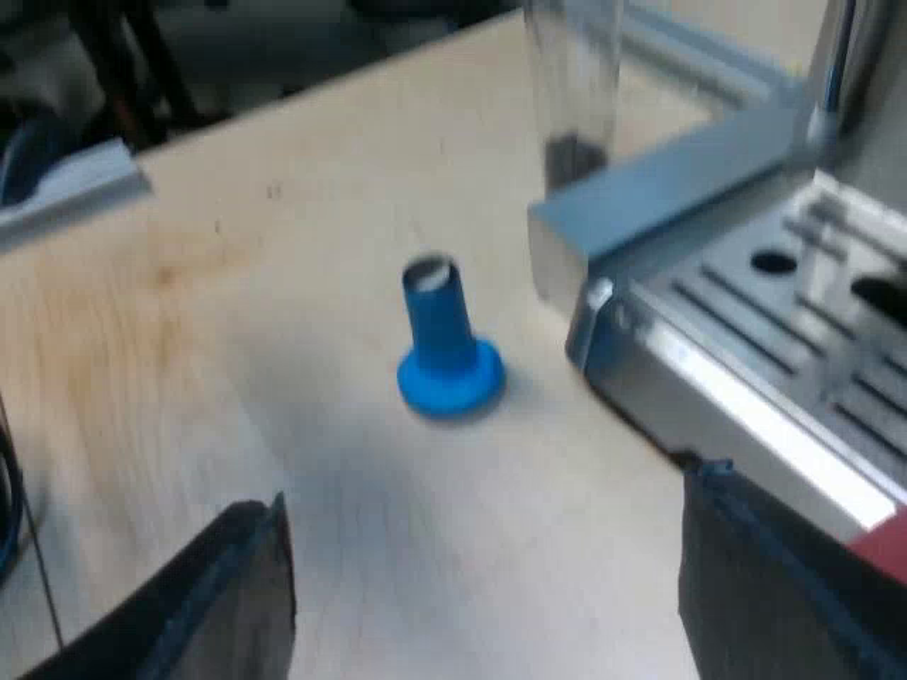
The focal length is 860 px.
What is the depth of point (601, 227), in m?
0.404
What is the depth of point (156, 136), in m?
1.716
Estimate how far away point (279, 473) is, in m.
0.390
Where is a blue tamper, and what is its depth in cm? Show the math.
Location: (447, 347)
Endpoints: (402, 275), (469, 414)
Size in pixels = sqrt((469 - 402)^2 + (414 - 275)^2) = 154 px
Physical size: about 7.1 cm
Distance = focal length * physical size / size in pixels = 860 * 7.1 / 154 = 39.6 cm
